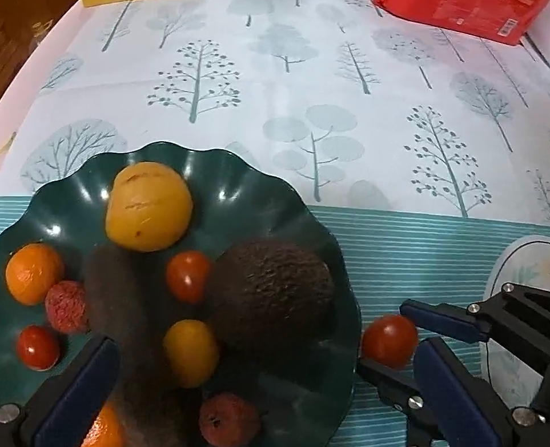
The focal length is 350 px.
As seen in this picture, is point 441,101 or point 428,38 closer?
point 441,101

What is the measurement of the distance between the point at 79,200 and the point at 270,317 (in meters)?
0.15

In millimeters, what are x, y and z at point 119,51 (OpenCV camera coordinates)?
(-166, -190, 323)

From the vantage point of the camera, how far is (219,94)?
294 millimetres

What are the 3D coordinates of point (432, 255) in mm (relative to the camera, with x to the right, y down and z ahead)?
(115, 22, 239)

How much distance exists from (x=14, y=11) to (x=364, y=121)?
4.952ft

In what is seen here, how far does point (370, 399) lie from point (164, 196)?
17.0 cm

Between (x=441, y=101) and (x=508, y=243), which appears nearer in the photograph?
(x=508, y=243)

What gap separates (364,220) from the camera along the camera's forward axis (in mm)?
247

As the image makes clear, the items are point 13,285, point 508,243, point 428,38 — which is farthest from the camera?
point 428,38

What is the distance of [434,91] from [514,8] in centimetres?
26.9

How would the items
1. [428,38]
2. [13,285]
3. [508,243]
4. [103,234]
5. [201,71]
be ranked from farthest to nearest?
[428,38]
[201,71]
[508,243]
[103,234]
[13,285]

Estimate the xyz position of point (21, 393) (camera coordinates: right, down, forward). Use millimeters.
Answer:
(-151, 100, 151)

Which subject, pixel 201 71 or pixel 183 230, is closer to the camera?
pixel 183 230

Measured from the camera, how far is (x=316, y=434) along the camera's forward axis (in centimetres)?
15.7

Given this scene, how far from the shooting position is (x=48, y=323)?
0.591ft

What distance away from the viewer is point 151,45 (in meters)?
0.33

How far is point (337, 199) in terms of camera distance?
0.829 feet

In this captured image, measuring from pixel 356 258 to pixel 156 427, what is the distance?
16.2 centimetres

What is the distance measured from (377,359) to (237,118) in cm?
21.2

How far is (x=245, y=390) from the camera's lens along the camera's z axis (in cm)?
17.9

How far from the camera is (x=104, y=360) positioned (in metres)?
0.09

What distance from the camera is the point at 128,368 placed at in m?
0.13
